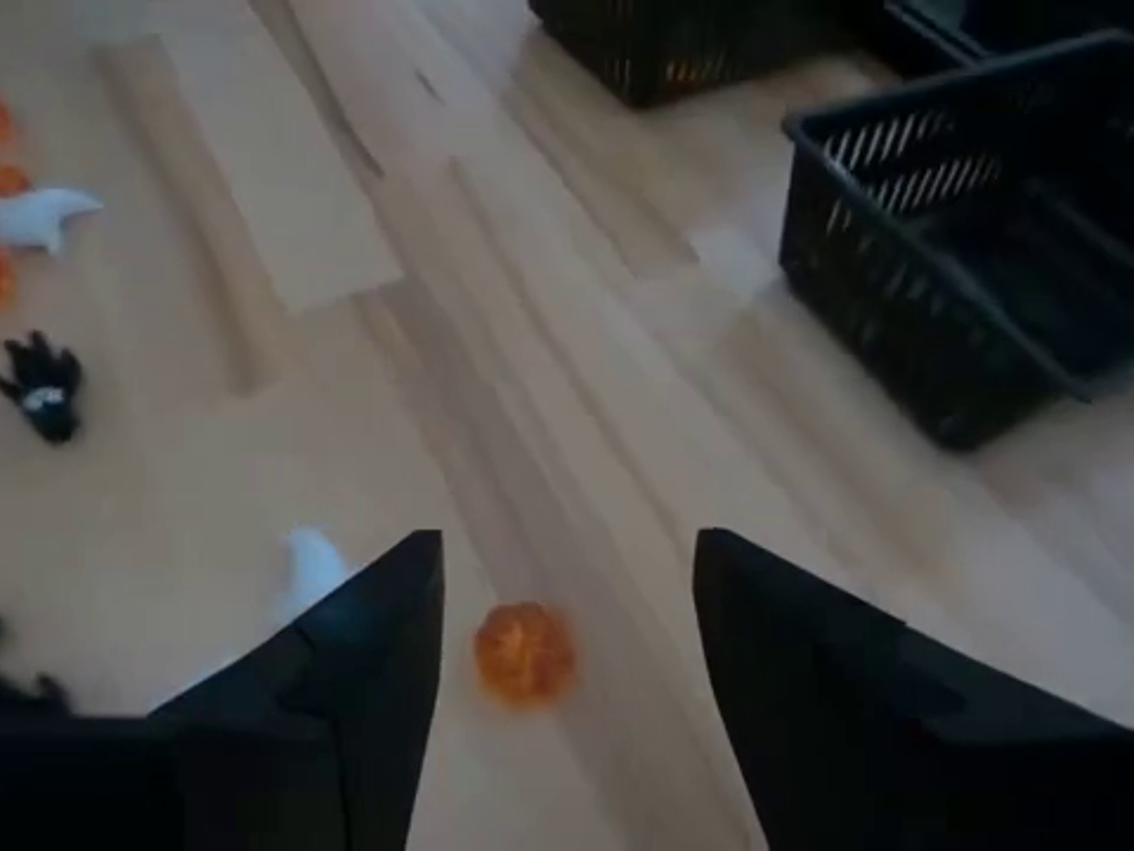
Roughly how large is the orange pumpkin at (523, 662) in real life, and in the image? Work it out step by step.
Real size ≈ 2.5 cm
Edge pixels: (523, 601), (523, 710)
Size in the image = 710 − 601 = 109 px
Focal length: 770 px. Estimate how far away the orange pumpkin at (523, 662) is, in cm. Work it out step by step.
Distance from the camera = focal length × real size ÷ size in the image = 770 × 2.5 ÷ 109 = 17.7 cm
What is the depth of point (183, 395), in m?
0.219
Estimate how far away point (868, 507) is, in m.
0.214
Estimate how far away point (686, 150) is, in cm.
30.2
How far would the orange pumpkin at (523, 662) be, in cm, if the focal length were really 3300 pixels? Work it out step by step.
Distance from the camera = focal length × real size ÷ size in the image = 3300 × 2.5 ÷ 109 = 75.7 cm
